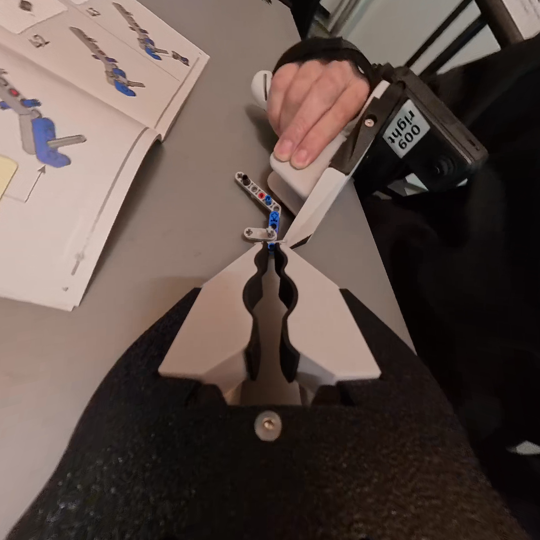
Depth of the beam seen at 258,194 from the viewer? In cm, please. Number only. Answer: 18.5
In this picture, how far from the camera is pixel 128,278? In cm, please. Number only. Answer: 12.3
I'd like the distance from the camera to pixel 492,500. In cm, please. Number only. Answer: 4.3
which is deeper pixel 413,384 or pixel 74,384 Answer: pixel 74,384
